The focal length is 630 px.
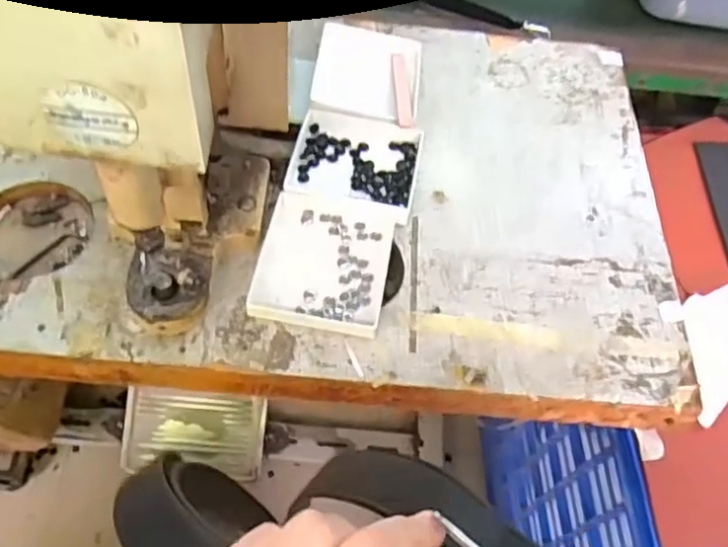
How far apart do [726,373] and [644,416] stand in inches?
9.49

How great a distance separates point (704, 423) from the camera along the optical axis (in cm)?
71.3

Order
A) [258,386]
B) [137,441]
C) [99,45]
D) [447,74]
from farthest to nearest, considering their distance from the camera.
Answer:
[137,441] > [447,74] > [258,386] > [99,45]

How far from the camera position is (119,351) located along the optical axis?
561 millimetres

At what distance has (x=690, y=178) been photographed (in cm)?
92.3

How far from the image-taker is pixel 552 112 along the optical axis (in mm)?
781

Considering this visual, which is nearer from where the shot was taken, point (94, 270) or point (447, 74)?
point (94, 270)

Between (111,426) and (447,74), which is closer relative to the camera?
(447,74)

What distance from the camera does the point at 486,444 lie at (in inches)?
49.35

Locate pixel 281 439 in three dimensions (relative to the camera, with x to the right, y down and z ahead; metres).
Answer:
(-0.161, 0.325, 1.237)

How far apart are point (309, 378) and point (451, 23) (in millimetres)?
572

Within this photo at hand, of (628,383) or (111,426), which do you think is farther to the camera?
(111,426)

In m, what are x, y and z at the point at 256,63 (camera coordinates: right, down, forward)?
(-0.106, -0.208, 0.628)

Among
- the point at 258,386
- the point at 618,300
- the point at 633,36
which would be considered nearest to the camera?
the point at 258,386

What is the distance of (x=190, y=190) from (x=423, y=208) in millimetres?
243

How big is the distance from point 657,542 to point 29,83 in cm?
68.0

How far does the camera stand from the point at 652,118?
1.62m

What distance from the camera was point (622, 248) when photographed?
2.215ft

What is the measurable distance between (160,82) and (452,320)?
0.36 m

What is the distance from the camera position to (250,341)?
57.8cm

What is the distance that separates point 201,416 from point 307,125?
27.70 inches

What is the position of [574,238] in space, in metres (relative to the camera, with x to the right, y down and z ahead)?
(0.224, -0.037, 0.674)

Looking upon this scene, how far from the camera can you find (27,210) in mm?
650
